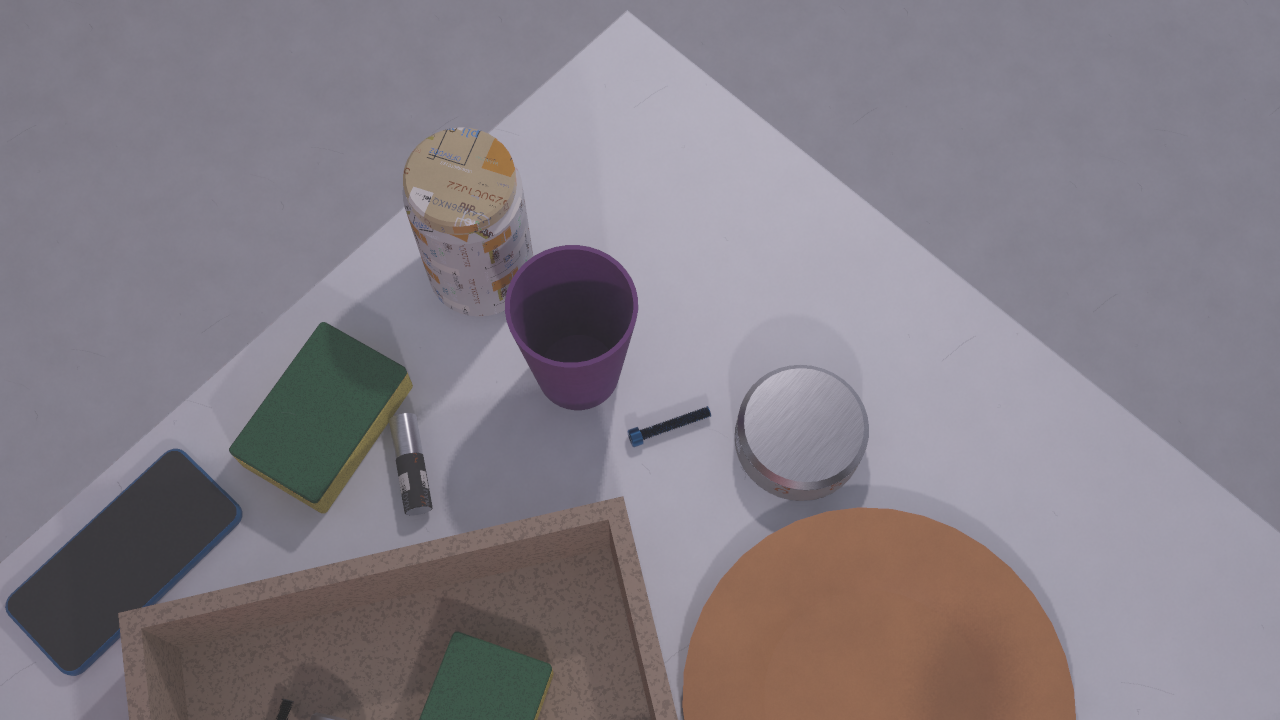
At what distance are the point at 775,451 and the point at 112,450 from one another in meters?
0.970

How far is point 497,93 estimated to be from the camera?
1714 millimetres

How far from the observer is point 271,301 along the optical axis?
63.31 inches

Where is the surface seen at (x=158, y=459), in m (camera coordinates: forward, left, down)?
(0.882, 0.315, 0.065)

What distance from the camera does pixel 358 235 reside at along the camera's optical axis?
164.0 cm

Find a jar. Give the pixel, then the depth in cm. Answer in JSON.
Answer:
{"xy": [467, 218], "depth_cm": 80.2}

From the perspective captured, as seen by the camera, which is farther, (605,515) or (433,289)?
(433,289)

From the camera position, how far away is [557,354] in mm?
915

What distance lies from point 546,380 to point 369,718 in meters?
0.234

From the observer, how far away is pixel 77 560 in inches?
33.76

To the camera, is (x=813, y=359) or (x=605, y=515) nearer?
(x=605, y=515)

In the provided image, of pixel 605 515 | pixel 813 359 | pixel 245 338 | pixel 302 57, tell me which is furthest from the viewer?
pixel 302 57

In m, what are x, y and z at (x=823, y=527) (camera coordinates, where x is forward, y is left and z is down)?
(0.862, -0.117, 0.107)

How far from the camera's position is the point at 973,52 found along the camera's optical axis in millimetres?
1741

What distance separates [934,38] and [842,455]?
3.418 ft

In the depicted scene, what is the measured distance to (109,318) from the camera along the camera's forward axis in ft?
5.245

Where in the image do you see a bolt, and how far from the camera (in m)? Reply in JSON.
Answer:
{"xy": [666, 426], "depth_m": 0.891}

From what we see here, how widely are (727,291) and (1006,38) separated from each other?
0.984 m

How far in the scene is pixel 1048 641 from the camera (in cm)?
83.6
